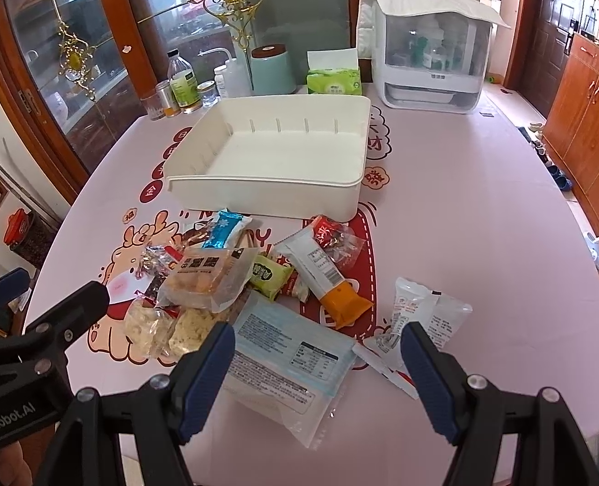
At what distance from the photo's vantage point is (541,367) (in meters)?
0.226

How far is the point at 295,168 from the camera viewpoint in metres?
0.474

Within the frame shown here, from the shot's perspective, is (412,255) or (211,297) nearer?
(211,297)

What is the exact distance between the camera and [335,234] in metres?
0.347

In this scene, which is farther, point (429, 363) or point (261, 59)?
point (261, 59)

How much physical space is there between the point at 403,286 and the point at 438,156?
12.22 inches

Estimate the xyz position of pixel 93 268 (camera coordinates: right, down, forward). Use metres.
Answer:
(-0.389, 0.044, 0.417)

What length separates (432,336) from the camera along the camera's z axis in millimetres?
239

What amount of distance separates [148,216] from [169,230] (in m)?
0.074

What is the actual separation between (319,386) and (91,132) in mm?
1793

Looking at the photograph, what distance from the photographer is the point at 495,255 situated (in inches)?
12.87

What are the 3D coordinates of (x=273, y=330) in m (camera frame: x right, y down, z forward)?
(-0.029, 0.095, 0.292)

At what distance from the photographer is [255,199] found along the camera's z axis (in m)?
0.383

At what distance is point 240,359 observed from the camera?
267 millimetres

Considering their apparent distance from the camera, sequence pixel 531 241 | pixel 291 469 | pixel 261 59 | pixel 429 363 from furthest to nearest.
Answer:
pixel 261 59 > pixel 531 241 > pixel 291 469 > pixel 429 363

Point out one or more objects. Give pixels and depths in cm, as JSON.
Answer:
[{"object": "small white packet", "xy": [422, 312], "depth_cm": 24.9}, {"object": "large pale blue packet", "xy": [289, 357], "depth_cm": 27.1}, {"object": "bin", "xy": [271, 161], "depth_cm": 49.4}]

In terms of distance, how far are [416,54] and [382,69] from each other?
0.280 ft

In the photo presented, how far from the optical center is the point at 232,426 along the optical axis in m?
0.257
